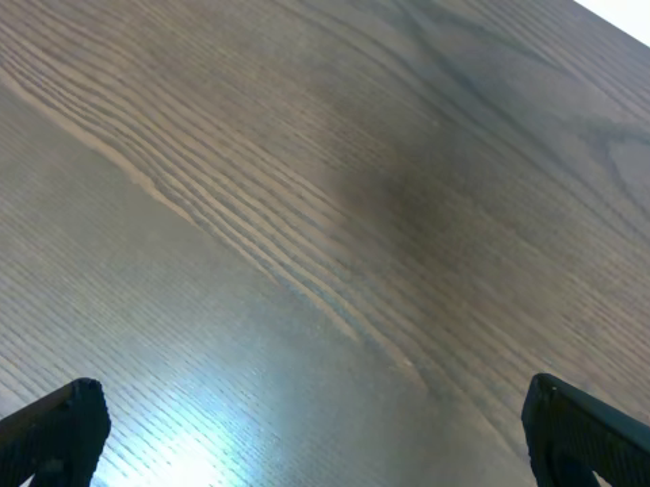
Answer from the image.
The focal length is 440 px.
Measured from the camera, the surface at (x=48, y=311) is 32.2 cm away.
The distance between the lens and the surface at (x=429, y=148) is 36.3 cm.
The Euclidean distance from the surface at (x=48, y=311) to the surface at (x=54, y=254) measures 4.4 cm.
The z-distance from the camera to the surface at (x=339, y=410) is 32.5 cm.
The range from the camera to the surface at (x=253, y=305) is 33.3 cm.
From where the picture was taken, the surface at (x=234, y=338) is about 32.8 cm away.
